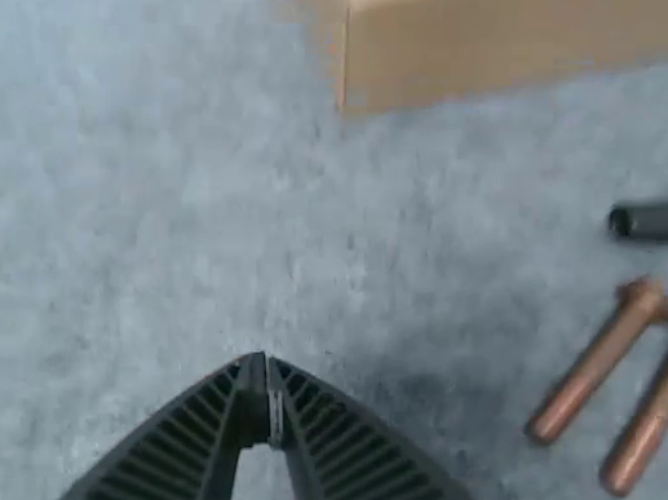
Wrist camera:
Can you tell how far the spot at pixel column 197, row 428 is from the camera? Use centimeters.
That's 10.3 cm.
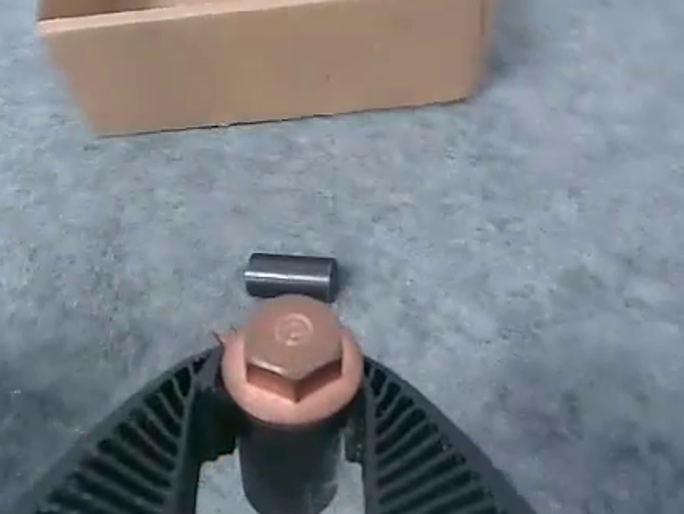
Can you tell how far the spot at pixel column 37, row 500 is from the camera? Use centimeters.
That's 8.5 cm.
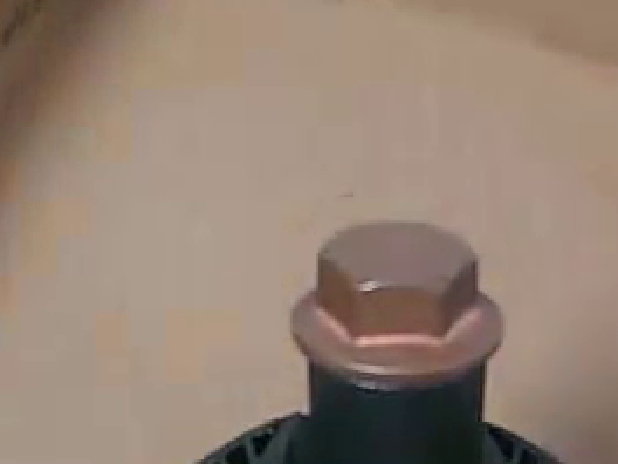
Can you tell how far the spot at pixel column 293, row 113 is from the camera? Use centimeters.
That's 24.2 cm.
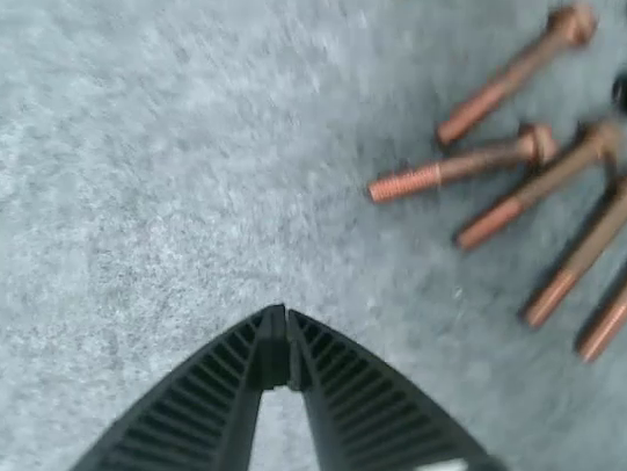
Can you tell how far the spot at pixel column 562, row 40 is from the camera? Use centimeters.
That's 20.4 cm.
